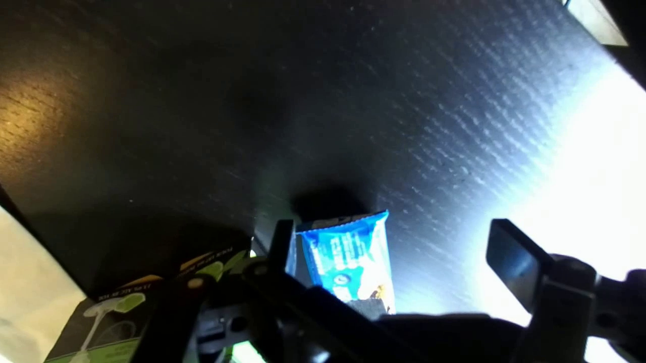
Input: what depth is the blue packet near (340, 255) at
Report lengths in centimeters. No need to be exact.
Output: 19 centimeters
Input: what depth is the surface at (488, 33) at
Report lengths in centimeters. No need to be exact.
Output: 15 centimeters
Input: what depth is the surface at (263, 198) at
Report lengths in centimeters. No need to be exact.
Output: 18 centimeters
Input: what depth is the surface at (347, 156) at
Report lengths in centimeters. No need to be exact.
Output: 17 centimeters
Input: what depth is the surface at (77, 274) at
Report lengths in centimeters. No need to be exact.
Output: 20 centimeters
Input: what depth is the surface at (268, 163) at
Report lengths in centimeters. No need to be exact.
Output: 17 centimeters
